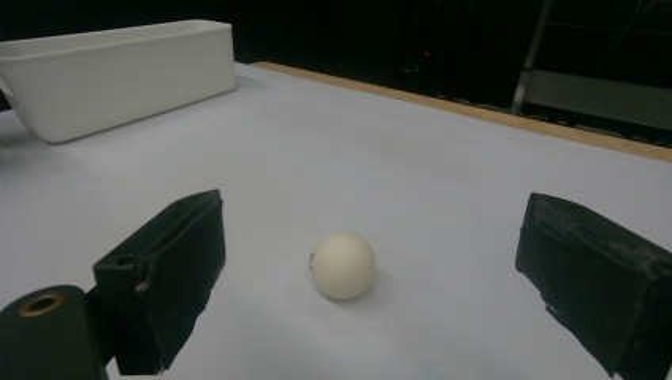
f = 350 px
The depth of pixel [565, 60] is 60 inches.
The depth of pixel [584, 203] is 12 inches.
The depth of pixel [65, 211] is 11 inches.
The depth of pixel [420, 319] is 8 inches.
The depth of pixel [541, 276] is 3 inches.
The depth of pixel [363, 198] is 12 inches.
